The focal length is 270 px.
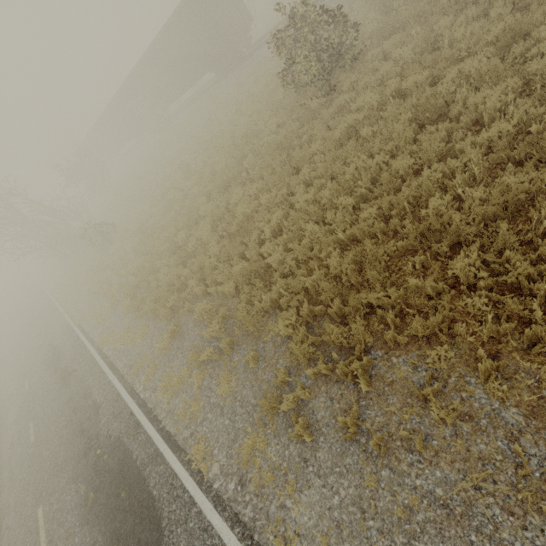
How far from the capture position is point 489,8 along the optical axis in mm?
7156

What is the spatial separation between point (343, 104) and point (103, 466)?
12.3 m

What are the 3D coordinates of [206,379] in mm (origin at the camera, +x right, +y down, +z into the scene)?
(-1603, 2574, 6617)

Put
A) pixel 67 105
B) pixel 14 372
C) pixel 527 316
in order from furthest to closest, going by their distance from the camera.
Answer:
1. pixel 67 105
2. pixel 14 372
3. pixel 527 316

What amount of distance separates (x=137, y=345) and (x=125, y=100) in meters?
29.5

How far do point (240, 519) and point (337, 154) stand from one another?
8.25m

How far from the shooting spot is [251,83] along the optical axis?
1666cm

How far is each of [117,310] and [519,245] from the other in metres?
14.0

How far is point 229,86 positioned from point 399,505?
77.4ft

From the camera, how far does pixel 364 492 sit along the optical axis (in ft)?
12.0

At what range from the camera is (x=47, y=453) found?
9.16m

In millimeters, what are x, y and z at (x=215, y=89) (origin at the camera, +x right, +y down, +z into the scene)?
(-4815, -15373, 22828)

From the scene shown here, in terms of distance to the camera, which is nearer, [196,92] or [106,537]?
[106,537]

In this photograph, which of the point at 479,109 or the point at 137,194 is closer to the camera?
the point at 479,109

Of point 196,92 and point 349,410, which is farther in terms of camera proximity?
point 196,92

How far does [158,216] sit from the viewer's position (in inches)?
609

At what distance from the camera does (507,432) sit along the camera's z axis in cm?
312

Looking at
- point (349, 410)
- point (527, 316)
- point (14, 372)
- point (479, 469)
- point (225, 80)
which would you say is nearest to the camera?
point (479, 469)

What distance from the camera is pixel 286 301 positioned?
6.29 m

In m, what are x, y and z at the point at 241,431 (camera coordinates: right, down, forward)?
(-0.60, 3.06, 5.29)

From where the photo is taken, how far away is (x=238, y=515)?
448cm

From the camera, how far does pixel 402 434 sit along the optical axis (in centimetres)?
359

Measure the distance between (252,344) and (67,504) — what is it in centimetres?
657
